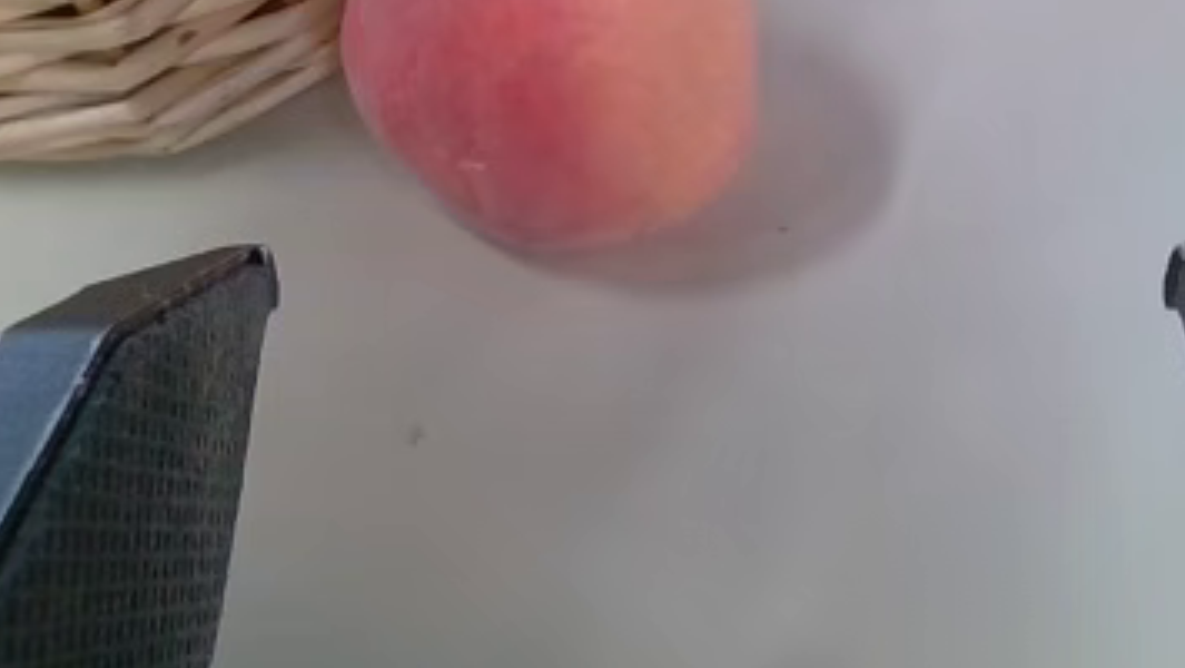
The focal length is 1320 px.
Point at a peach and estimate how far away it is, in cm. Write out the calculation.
Location: (555, 18)
Edge pixels: (342, 26), (756, 26)
Size in pixels = 756 - 342 = 414 px
True size: about 6.4 cm
Depth = focal length * true size / size in pixels = 1320 * 6.4 / 414 = 20.4 cm
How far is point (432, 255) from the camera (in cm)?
21.8
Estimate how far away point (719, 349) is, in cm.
20.6
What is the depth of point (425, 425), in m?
0.19
